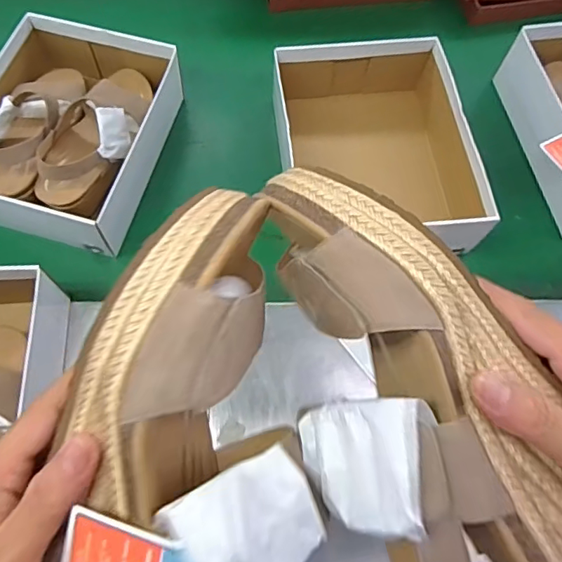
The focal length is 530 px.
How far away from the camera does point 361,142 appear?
2.445 ft

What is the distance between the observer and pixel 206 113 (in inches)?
30.05

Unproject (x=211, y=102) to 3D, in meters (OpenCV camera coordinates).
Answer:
(-0.108, -0.277, 0.774)

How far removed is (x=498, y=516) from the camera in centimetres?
25.2

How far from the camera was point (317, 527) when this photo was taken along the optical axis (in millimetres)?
253

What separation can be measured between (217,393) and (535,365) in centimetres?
15.3

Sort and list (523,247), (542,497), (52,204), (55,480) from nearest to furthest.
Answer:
(55,480), (542,497), (52,204), (523,247)

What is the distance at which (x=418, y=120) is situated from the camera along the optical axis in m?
0.730

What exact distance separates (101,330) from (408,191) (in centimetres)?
56.6

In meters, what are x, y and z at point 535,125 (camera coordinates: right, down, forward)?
(0.331, -0.206, 0.682)

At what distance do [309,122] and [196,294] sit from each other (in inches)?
22.58

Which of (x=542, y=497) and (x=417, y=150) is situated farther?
(x=417, y=150)

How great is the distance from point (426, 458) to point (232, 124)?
0.610 m

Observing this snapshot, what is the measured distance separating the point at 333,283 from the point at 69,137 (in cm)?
49.2

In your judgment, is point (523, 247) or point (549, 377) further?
point (523, 247)

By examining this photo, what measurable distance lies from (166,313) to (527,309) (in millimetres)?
173

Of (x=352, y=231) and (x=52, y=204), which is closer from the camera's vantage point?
(x=352, y=231)

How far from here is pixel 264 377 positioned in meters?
0.595

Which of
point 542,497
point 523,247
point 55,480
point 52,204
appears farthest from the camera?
point 523,247

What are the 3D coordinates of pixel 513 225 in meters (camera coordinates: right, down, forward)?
(0.298, -0.076, 0.696)

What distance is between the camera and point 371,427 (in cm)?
25.4

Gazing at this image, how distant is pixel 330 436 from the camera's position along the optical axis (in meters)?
0.266

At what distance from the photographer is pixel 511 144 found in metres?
0.734
